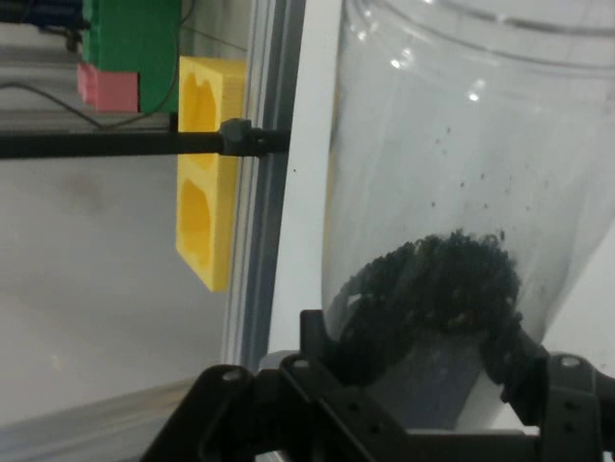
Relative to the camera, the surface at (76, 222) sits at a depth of one thousand four hundred fifty-one millimetres.
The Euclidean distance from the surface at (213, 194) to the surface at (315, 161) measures two hundred eighty-three millimetres.
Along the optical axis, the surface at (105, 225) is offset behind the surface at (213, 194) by six hundred sixty-nine millimetres.
